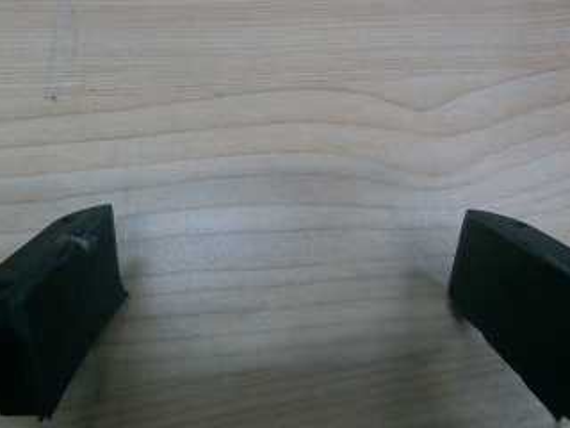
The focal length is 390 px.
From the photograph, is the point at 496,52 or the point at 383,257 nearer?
the point at 383,257

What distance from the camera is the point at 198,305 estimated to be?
97mm

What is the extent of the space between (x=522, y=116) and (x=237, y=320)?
0.113m

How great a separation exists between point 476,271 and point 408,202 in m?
0.037

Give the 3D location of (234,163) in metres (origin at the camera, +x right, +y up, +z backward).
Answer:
(-0.016, 0.015, -0.116)

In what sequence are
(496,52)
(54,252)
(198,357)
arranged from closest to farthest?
(54,252), (198,357), (496,52)

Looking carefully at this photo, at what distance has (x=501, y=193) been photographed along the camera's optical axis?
120 millimetres

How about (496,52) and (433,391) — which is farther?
(496,52)

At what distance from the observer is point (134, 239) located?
0.103 m

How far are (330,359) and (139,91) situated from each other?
0.101m

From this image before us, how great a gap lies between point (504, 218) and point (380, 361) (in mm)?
43

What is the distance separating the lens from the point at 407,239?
11.0 cm

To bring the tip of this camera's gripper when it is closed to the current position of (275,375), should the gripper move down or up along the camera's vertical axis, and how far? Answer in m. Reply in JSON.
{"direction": "down", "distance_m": 0.031}

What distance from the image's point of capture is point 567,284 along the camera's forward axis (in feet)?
0.203

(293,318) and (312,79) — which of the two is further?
(312,79)

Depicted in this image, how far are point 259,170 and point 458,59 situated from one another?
85 millimetres

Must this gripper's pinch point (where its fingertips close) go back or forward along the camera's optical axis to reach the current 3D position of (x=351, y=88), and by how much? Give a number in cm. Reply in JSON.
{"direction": "forward", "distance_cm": 1.9}

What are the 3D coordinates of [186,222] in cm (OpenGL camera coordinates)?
(-2.8, -0.2, -10.7)

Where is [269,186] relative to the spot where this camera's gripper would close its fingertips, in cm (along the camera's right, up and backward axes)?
(-0.4, 1.6, 0.0)

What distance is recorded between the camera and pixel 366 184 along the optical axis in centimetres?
11.7

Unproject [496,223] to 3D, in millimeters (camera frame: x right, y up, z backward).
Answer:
(40, -2, -78)

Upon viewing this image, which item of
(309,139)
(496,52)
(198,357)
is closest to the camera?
(198,357)

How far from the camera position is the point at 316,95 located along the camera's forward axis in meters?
0.131

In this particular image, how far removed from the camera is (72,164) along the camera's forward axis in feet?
0.364

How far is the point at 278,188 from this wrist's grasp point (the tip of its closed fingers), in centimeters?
1.5

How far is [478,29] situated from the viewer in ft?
0.496
